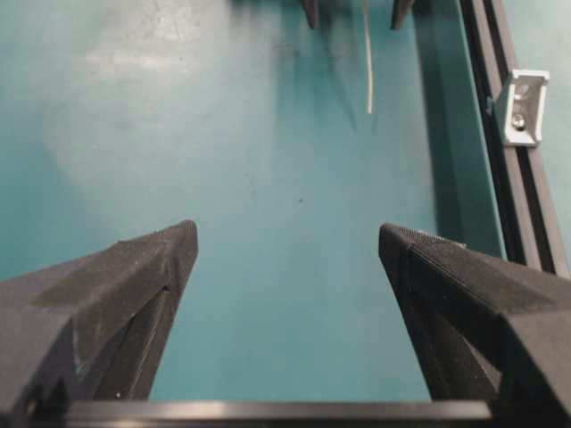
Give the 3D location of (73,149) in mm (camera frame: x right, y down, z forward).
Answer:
(-116, -35, 324)

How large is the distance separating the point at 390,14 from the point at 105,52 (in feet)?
0.65

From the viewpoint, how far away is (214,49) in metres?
0.37

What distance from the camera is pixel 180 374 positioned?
0.842ft

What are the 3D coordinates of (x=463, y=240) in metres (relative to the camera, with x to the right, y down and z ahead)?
(0.099, 0.016, 0.301)

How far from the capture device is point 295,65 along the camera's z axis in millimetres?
369

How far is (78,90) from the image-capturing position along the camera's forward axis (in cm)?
35.0

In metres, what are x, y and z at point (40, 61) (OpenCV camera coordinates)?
(-0.151, -0.095, 0.362)

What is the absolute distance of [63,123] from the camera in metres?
0.34

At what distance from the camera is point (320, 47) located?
0.38m

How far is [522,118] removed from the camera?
0.972ft

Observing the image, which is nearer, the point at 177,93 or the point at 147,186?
the point at 147,186

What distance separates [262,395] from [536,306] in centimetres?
18.0

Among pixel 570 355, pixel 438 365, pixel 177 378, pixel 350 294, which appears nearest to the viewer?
pixel 570 355

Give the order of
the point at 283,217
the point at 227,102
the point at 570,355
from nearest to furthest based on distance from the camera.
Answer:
1. the point at 570,355
2. the point at 283,217
3. the point at 227,102

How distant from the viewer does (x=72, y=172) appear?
31.5 cm

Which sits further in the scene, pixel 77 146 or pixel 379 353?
pixel 77 146

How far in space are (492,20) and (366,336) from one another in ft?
0.70

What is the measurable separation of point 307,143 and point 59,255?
0.15 meters

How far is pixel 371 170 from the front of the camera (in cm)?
32.4

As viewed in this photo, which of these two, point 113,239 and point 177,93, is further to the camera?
point 177,93

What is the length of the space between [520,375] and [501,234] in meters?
0.23

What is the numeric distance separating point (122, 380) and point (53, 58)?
0.992ft
